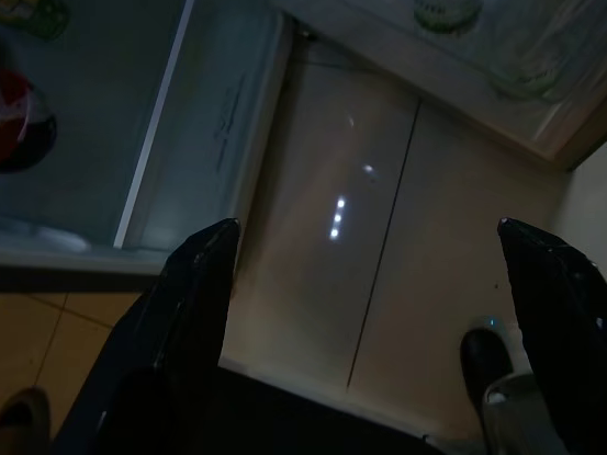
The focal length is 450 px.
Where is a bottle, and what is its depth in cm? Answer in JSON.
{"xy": [22, 123], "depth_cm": 52.4}
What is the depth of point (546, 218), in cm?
68.3
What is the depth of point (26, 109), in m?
0.52
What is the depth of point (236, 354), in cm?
75.2
